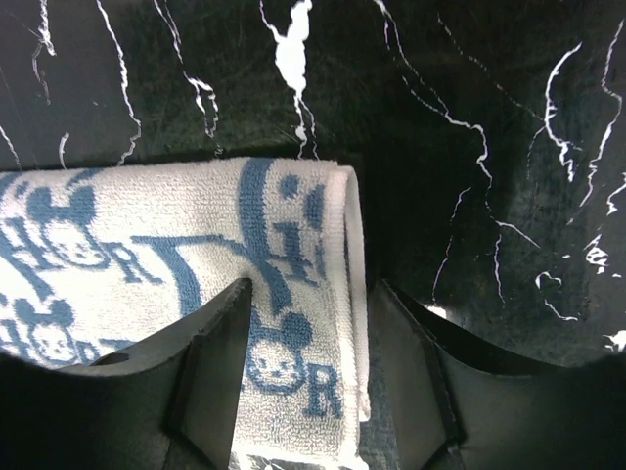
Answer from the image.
### The towel @ x=147, y=245, left or right of the fingertips, and how much, in mm? A rough figure will do. Answer in a sentence.
For the fingers to line up with the towel @ x=147, y=245, the hand should shift 63 millimetres to the left.

### Distance from the jaw tips to the towel @ x=147, y=245 along the approach axis, in mm? A rough figure will do. Answer in a sentence.
In the pointing direction, the distance still to close between the jaws and the towel @ x=147, y=245 is 11 millimetres.

